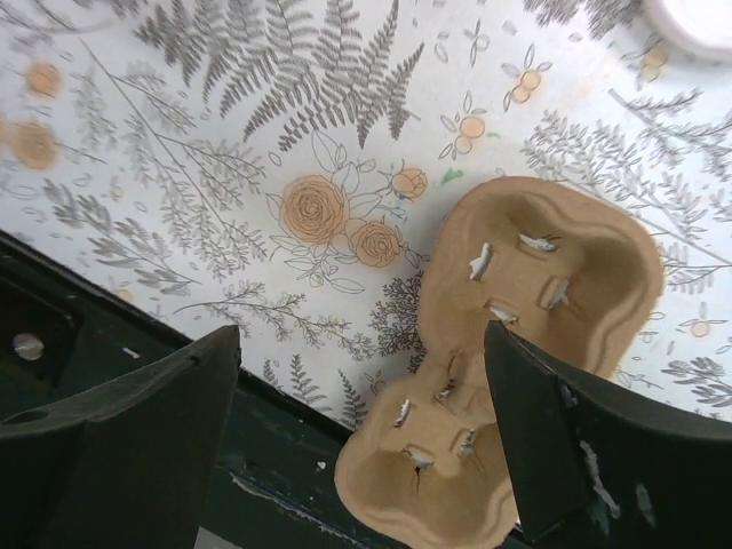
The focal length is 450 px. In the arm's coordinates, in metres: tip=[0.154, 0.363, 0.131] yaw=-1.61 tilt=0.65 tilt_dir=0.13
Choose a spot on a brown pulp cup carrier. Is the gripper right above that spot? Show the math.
Brown pulp cup carrier: pixel (534, 256)
Going straight down, the gripper lands at: (390, 266)
Error right in the picture ≈ 0.081 m
Error up in the picture ≈ 0.009 m
Picture right, in the arm's axes = (cos(yaw), sin(yaw)) = (cos(-1.61), sin(-1.61)) = (-0.039, -0.999)
Picture up, in the arm's axes = (-sin(yaw), cos(yaw)) = (0.999, -0.039)
Move = error right × picture right + error up × picture up = 0.081 × (-0.039, -0.999) + 0.009 × (0.999, -0.039) = (0.006, -0.081) m
Target = tip + move = (0.154, 0.363) + (0.006, -0.081) = (0.160, 0.282) m
Length of the move = √(0.006² + (-0.081)²) = 0.081 m
Lined up (within 0.02 m)? 0.081 ≥ 0.02, so no
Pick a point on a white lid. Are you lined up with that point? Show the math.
White lid: pixel (698, 25)
Going straight down, the gripper lands at: (390, 266)
Error right in the picture ≈ 0.141 m
Error up in the picture ≈ 0.121 m
Picture right, in the arm's axes = (cos(yaw), sin(yaw)) = (cos(-1.61), sin(-1.61)) = (-0.039, -0.999)
Picture up, in the arm's axes = (-sin(yaw), cos(yaw)) = (0.999, -0.039)
Move = error right × picture right + error up × picture up = 0.141 × (-0.039, -0.999) + 0.121 × (0.999, -0.039) = (0.115, -0.146) m
Target = tip + move = (0.154, 0.363) + (0.115, -0.146) = (0.269, 0.217) m
Length of the move = √(0.115² + (-0.146)²) = 0.186 m
Lined up (within 0.02 m)? 0.186 ≥ 0.02, so no
